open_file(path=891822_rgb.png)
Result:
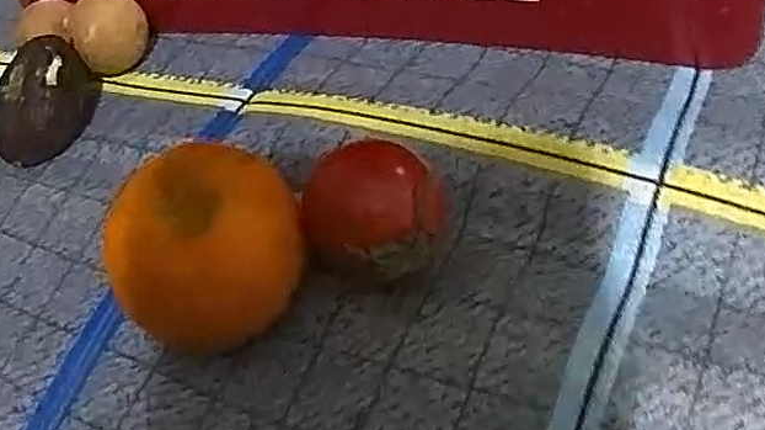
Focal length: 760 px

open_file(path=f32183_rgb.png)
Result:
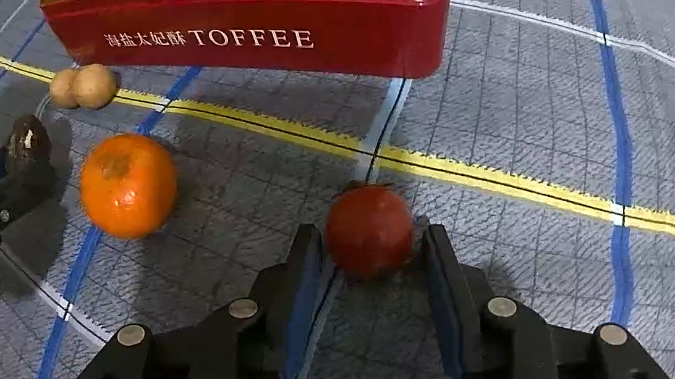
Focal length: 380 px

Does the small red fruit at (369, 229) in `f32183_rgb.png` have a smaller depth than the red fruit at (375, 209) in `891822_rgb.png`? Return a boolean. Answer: true
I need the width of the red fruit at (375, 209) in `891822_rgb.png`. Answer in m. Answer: 0.029 meters
